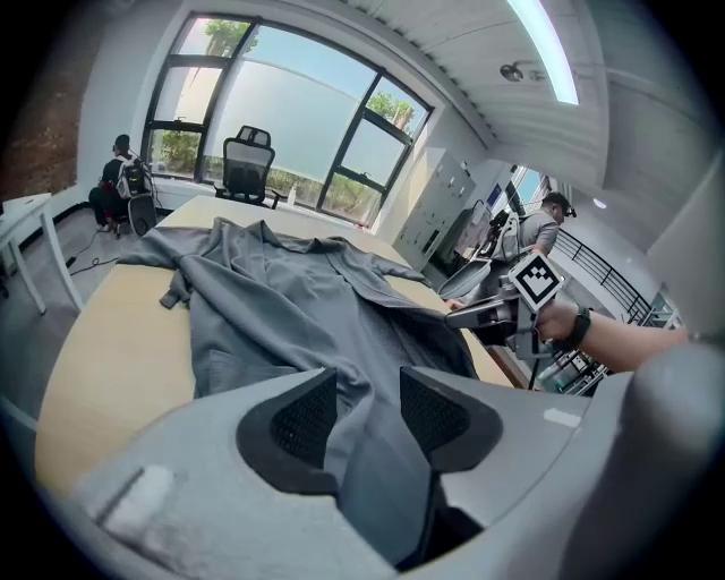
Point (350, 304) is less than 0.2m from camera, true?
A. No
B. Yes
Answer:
A. No
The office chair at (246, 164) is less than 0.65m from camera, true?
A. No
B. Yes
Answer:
A. No
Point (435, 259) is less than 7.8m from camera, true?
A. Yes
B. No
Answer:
A. Yes
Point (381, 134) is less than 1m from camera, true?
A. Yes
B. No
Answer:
B. No
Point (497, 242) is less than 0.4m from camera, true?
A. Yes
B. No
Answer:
B. No
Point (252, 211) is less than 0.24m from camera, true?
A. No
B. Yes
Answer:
A. No
